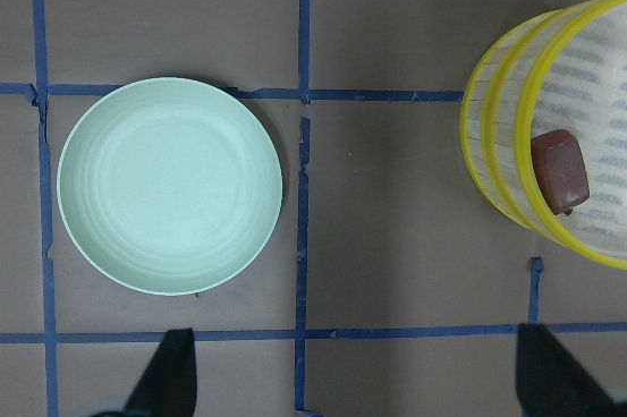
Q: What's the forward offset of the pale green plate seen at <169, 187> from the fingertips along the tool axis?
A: That'd be 34.0 cm.
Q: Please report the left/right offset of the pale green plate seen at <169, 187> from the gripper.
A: Approximately 15.0 cm to the left.
